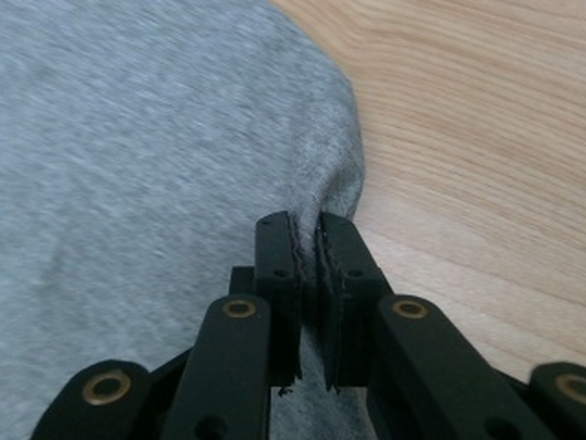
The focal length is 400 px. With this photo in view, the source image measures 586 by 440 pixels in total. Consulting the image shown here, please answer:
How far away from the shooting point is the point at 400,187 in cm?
11.9

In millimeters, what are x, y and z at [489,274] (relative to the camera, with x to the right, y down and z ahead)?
(55, 15, 115)

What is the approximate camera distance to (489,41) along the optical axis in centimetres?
12.8

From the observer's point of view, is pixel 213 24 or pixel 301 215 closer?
pixel 301 215

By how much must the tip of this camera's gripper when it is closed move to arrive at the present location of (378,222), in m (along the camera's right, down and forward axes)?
(0.023, -0.006, 0.005)

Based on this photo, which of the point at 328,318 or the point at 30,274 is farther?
the point at 30,274

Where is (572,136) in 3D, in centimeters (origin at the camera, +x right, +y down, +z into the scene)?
(8.2, -2.5, 12.2)

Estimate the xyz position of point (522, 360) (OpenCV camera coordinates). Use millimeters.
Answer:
(62, 38, 111)

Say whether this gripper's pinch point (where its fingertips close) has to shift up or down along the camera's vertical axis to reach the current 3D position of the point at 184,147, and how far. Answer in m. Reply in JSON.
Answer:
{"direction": "up", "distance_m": 0.029}

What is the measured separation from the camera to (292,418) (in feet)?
0.286

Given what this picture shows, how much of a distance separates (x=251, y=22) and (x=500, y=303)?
0.111 m

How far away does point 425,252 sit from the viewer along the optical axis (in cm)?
11.6

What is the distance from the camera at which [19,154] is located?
4.78 inches

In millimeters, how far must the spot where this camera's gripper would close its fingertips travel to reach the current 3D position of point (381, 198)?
28

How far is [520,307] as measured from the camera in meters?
0.113

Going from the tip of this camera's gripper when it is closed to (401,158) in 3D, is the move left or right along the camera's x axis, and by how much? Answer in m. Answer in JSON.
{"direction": "right", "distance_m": 0.031}

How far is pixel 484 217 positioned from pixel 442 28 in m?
0.062

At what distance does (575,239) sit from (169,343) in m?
0.114

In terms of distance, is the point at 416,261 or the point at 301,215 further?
the point at 416,261

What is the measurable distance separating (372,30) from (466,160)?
0.051 metres

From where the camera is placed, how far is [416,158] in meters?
0.121

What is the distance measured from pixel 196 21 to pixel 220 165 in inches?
2.05

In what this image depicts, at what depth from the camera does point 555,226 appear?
117 mm

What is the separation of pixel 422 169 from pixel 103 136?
9.9cm

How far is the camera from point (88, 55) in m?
0.126
